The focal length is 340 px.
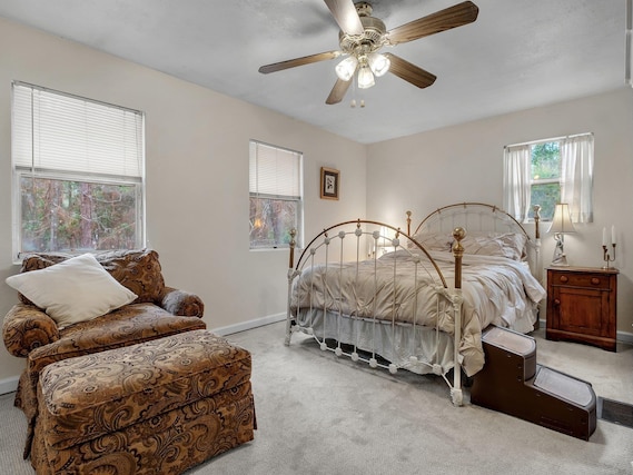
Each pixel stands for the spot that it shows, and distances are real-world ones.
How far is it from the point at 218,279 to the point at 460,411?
2.38 metres

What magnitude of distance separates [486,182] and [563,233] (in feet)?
3.36

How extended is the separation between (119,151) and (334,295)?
2.18 m

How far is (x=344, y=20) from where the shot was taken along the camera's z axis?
68.2 inches

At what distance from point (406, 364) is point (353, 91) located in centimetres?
255

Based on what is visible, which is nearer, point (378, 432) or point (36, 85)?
point (378, 432)

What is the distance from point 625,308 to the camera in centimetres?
340

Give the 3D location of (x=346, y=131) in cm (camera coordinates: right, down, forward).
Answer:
(41, -148, 473)

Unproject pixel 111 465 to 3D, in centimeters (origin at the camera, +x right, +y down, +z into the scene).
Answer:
(-79, 88, 126)

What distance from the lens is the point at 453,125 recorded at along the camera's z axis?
4.49 m

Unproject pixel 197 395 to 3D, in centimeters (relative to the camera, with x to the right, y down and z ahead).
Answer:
(-54, 71, 148)

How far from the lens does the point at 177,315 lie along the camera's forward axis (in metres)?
2.22

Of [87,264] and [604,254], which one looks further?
[604,254]

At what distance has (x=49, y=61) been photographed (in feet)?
7.74

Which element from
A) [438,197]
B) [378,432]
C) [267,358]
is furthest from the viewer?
[438,197]

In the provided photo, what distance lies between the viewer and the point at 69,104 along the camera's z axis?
2.49 metres

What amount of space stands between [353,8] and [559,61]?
219 centimetres

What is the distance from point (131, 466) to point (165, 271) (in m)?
1.90

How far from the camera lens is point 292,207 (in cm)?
433

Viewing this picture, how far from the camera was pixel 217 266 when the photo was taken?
11.1 ft

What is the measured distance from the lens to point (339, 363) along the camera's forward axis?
2743 mm

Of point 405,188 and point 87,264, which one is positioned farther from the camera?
point 405,188

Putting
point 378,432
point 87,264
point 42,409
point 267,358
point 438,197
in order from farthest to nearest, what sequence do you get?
point 438,197
point 267,358
point 87,264
point 378,432
point 42,409
